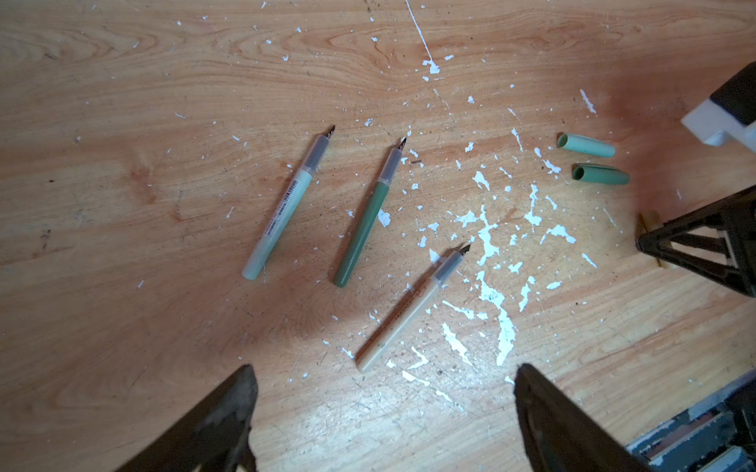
[request] Suppose a gust pushed the tan pen at column 418, row 302 rightward in the camera's view. Would that bring it nearer to the pale green pen at column 303, row 177 side to side?
a: yes b: no
[reply] b: no
[request] If the tan pen at column 418, row 302 were pushed directly away from the pale green pen at column 303, row 177, would it move to the right or left in the image?
a: right b: left
[reply] a: right
[request] If the photo is rotated 90 degrees clockwise, which ends up farther left: the tan pen at column 418, row 302 or the pale green pen at column 303, row 177?
a: the tan pen b: the pale green pen
[reply] a: the tan pen
